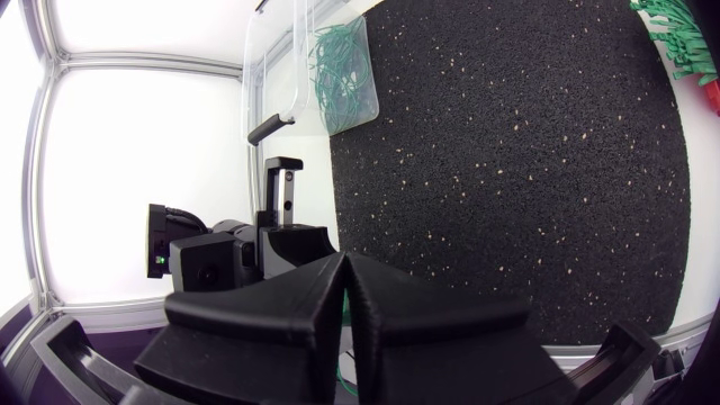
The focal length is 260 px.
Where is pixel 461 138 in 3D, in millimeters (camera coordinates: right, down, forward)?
(149, -68, 313)

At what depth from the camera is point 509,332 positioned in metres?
0.04

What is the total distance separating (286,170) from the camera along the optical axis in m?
0.17

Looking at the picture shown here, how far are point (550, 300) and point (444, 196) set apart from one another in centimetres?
20.9

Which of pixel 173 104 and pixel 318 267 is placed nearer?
pixel 318 267

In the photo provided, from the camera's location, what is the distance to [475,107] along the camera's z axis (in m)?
0.29

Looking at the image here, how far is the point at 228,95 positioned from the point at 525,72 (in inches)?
32.28

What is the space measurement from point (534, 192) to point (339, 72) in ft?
1.03

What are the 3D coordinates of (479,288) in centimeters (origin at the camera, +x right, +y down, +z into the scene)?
(17.6, 13.3, 29.6)

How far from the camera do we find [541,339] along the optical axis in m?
0.22

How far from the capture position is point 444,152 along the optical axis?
333 mm

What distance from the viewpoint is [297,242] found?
0.16 m

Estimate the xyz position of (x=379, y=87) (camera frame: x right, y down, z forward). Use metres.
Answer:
(0.052, -0.175, 0.411)

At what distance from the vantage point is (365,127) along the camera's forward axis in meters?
0.44

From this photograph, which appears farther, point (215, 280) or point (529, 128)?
point (529, 128)

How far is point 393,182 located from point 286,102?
0.821ft

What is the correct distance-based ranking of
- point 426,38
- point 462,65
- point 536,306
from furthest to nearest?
point 426,38 → point 462,65 → point 536,306

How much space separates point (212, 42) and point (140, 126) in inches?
12.78

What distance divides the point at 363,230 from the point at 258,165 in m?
0.47

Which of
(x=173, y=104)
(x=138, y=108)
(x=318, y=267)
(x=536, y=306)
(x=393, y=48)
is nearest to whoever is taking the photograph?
(x=318, y=267)

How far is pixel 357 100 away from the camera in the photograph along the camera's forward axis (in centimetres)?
38.2

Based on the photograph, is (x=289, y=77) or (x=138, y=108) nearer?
(x=289, y=77)

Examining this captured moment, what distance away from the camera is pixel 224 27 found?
53.4cm
